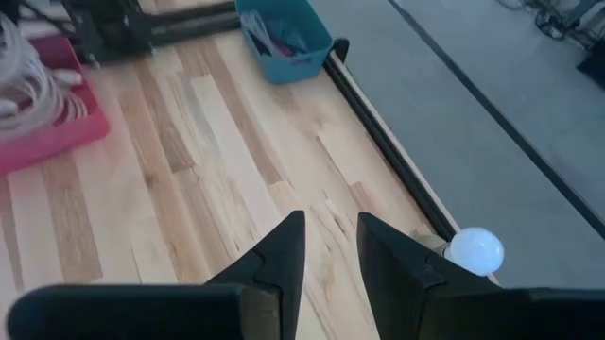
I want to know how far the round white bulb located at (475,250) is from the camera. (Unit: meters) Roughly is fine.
Its depth is about 0.37 m.
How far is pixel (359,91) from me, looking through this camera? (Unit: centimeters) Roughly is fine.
I'd say 64 cm.
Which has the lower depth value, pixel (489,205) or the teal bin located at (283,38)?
Pretty sure it's the teal bin located at (283,38).
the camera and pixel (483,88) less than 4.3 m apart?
yes
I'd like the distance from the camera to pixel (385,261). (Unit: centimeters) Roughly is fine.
8 cm.
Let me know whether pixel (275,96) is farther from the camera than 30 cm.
yes
